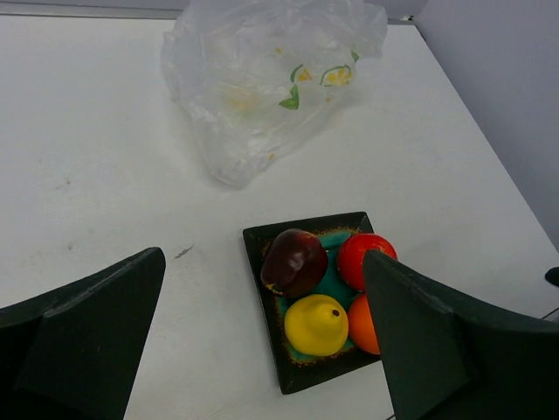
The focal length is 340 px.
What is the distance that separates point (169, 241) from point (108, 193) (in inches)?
3.94

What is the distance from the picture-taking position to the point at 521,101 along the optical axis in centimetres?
71.3

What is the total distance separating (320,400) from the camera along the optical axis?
415 millimetres

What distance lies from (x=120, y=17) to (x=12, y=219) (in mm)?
378

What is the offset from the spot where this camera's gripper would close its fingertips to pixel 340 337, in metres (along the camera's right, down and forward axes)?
(0.080, 0.124, 0.245)

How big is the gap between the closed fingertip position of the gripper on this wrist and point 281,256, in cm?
25.2

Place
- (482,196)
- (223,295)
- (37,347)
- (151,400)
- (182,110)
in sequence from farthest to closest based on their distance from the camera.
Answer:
1. (482,196)
2. (182,110)
3. (223,295)
4. (151,400)
5. (37,347)

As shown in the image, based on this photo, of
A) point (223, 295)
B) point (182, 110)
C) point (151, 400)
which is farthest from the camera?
point (182, 110)

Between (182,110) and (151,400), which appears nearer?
(151,400)

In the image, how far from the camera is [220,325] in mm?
416

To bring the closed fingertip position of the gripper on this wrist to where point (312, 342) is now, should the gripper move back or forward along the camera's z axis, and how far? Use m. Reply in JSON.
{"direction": "forward", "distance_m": 0.239}

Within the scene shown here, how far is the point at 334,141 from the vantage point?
59.9cm

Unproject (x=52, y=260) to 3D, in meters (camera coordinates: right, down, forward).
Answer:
(-0.258, 0.052, 0.390)

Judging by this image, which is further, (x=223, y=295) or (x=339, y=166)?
(x=339, y=166)

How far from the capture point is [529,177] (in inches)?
28.88

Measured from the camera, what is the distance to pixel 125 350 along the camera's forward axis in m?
0.113

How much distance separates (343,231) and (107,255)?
32.1cm

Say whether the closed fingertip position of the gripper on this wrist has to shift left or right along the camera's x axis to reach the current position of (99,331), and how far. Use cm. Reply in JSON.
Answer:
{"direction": "left", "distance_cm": 4.5}

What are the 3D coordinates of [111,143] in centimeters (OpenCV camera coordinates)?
(-22.8, -10.0, 46.9)

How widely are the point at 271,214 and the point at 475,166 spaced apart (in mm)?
470

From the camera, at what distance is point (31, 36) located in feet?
1.636

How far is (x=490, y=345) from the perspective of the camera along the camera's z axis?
62 millimetres

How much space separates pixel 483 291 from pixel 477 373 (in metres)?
0.593

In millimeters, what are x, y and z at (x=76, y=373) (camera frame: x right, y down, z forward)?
(-50, 40, 85)

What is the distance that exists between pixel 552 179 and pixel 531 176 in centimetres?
3.9

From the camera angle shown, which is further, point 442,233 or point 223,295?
point 442,233

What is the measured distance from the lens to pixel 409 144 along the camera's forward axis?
0.656m
